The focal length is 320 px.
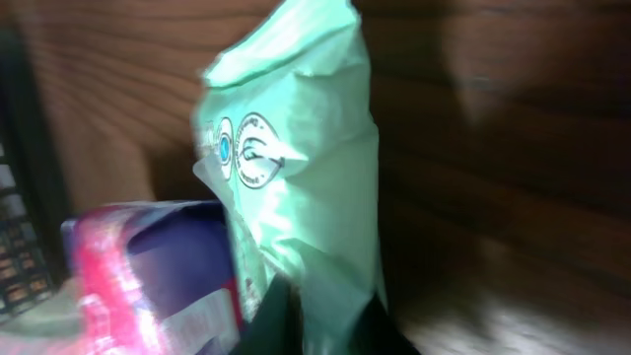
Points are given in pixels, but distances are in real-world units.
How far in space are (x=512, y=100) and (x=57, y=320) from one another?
110.2 cm

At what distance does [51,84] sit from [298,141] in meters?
0.347

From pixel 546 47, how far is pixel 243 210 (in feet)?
0.253

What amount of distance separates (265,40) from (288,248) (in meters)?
0.058

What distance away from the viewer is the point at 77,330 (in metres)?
0.859

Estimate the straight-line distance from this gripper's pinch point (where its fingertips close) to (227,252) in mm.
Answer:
43

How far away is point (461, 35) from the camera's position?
69 mm

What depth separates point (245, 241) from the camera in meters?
0.100

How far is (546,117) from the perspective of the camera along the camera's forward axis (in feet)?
0.209

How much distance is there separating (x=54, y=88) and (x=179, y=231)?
0.286 meters

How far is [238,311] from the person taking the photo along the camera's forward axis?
0.122 meters

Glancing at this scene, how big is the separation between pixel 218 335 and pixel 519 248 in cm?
10.3

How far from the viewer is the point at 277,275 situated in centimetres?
7.9

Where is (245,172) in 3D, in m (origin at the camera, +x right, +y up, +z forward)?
(-0.017, 0.001, 0.084)

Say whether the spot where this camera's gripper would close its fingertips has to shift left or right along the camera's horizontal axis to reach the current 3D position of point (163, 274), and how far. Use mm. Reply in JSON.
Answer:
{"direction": "left", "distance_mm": 53}

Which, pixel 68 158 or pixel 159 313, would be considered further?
pixel 68 158

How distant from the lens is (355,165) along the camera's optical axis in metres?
0.076

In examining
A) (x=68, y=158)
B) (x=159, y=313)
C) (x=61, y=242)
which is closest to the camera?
(x=159, y=313)

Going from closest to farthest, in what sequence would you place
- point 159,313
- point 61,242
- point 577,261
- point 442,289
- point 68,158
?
point 577,261 → point 442,289 → point 159,313 → point 68,158 → point 61,242

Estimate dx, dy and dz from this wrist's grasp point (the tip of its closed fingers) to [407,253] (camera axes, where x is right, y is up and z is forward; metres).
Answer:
(0.028, 0.012, -0.001)

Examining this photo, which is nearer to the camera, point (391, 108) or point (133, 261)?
point (391, 108)

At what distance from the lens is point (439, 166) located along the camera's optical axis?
0.264 feet

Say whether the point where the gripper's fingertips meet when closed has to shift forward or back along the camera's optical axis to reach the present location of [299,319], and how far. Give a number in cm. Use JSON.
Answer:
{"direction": "back", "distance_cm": 2.3}

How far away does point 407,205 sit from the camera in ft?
0.293

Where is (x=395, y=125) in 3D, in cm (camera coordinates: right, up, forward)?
(2.2, 1.3, 8.5)

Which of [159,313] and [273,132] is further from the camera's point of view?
[159,313]

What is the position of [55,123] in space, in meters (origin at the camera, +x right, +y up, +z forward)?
(-0.271, 0.055, 0.334)
